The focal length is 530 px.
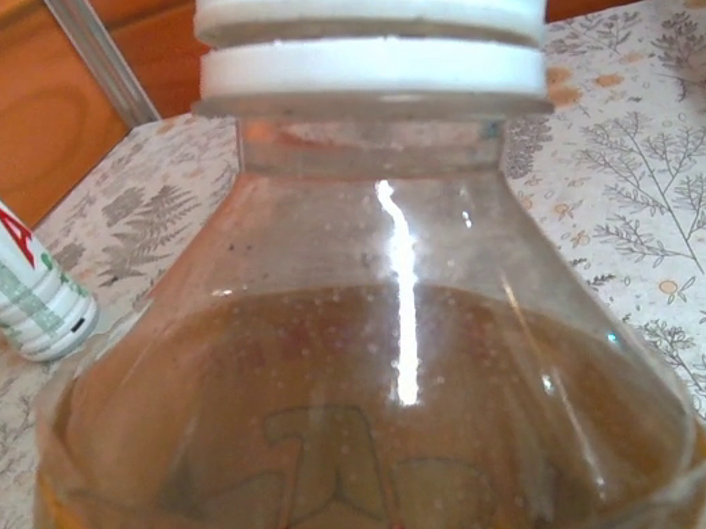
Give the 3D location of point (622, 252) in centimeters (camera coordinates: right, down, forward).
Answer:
(14.8, -0.6, 28.8)

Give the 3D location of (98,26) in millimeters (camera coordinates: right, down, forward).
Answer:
(-346, -323, 724)

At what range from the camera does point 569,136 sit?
0.386 m

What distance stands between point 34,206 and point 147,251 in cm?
29.2

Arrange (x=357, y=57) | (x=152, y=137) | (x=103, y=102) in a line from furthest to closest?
(x=103, y=102) → (x=152, y=137) → (x=357, y=57)

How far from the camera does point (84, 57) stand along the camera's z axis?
740 millimetres

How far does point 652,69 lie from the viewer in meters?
0.414

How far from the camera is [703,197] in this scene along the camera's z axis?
29.8 cm

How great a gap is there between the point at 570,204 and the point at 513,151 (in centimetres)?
8.0

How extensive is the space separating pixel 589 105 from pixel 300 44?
400 mm

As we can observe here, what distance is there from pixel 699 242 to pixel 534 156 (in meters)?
0.136

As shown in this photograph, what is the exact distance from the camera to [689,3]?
1.560 ft

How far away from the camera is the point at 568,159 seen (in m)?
0.366

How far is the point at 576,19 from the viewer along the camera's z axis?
0.530 metres

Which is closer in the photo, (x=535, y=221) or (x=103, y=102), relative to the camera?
(x=535, y=221)

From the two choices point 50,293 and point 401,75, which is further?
point 50,293

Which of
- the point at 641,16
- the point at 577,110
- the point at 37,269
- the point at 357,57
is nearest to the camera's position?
the point at 357,57

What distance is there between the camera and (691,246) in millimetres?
276

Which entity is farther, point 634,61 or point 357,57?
point 634,61

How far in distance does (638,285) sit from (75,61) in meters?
0.760

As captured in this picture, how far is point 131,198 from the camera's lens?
576 mm

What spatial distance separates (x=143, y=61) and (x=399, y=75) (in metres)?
0.793

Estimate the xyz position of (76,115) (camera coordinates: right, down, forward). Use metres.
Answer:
(-0.379, -0.204, 0.728)
